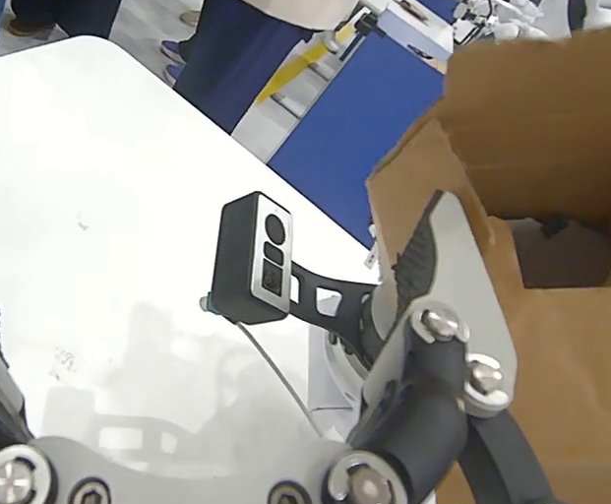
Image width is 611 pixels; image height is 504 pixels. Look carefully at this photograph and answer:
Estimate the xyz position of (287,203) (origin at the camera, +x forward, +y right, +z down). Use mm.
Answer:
(641, -23, -64)

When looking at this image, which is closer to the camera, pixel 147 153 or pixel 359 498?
pixel 359 498

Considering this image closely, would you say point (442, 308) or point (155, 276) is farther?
point (155, 276)

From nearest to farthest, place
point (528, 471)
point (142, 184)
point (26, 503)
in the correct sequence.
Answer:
point (26, 503)
point (528, 471)
point (142, 184)

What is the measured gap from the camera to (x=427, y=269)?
0.111 m

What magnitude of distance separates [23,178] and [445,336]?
1.413 feet

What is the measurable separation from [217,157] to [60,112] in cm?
21.2

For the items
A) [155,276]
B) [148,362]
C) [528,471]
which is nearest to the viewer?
[528,471]

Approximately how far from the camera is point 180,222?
1.636 feet

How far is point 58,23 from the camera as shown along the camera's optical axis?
4.952 feet

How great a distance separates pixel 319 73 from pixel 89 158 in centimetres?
273.4

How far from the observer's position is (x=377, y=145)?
1.168m

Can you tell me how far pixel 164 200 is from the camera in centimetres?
50.4

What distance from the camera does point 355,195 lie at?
1251mm

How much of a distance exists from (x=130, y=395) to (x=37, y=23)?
1.669 m

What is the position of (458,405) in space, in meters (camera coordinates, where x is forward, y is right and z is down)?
(0.084, 0.023, 0.023)

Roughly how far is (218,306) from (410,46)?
1042 millimetres

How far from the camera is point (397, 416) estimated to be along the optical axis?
0.267ft

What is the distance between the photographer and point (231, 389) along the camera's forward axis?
0.426m

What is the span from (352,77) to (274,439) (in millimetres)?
888

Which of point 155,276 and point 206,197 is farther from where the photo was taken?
point 206,197

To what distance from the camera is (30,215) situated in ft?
1.266

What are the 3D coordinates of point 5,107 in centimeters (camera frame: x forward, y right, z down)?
(43.2, -31.6, -15.0)
